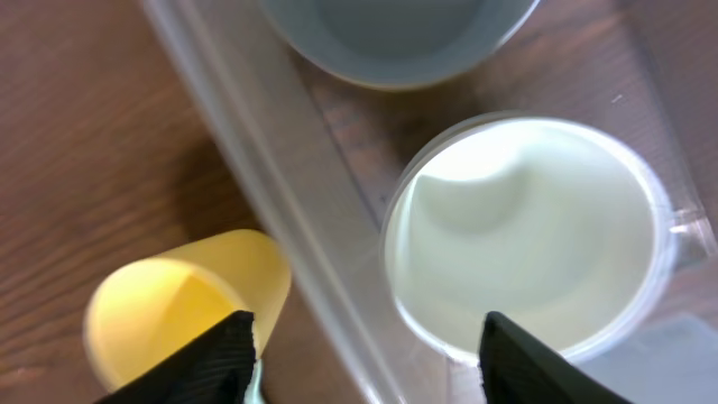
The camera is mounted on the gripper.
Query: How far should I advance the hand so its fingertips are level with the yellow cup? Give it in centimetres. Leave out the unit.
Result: 5.7
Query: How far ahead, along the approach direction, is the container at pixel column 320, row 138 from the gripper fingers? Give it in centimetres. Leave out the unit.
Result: 13.9
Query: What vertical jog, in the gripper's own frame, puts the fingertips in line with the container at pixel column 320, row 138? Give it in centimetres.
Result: 1.2 up
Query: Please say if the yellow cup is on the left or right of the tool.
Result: left
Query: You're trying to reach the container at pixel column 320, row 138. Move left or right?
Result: left
